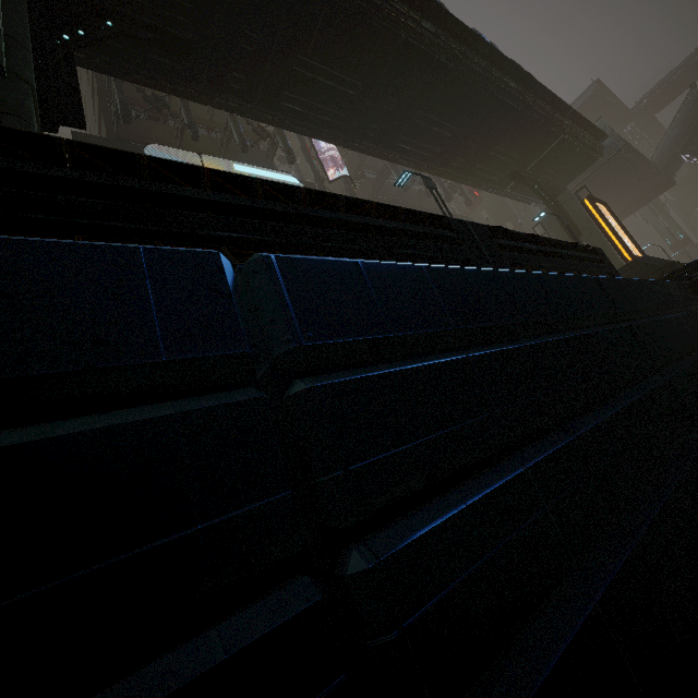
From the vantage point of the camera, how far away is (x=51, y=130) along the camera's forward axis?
22.0 feet

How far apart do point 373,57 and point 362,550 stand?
1569 cm

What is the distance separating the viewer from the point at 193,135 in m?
16.4

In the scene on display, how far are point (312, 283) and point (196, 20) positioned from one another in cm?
1225

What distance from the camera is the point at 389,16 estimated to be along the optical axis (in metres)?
11.5

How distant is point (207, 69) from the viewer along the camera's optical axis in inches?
433

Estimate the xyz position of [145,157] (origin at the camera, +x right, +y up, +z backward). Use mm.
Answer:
(-1663, 1565, -2854)

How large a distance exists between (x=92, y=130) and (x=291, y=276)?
1168 inches

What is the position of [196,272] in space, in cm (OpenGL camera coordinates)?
(-86, 43, -197)

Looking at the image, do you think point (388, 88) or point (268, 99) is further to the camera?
point (388, 88)

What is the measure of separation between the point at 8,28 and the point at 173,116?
1200 centimetres

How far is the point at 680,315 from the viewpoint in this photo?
7750 mm

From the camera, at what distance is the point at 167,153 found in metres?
16.4

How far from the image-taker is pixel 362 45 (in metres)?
12.0

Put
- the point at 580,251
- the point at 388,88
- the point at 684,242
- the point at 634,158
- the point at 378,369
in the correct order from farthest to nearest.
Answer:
the point at 684,242, the point at 634,158, the point at 388,88, the point at 580,251, the point at 378,369

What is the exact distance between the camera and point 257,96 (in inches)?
483

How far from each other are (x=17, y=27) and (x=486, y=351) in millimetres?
9224

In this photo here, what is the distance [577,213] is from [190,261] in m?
25.9

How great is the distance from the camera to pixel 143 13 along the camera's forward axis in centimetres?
909

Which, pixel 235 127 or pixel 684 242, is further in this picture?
pixel 684 242

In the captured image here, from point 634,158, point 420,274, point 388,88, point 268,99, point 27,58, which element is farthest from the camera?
point 634,158

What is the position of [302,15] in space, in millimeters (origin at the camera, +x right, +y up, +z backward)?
(-1414, 10166, -10648)
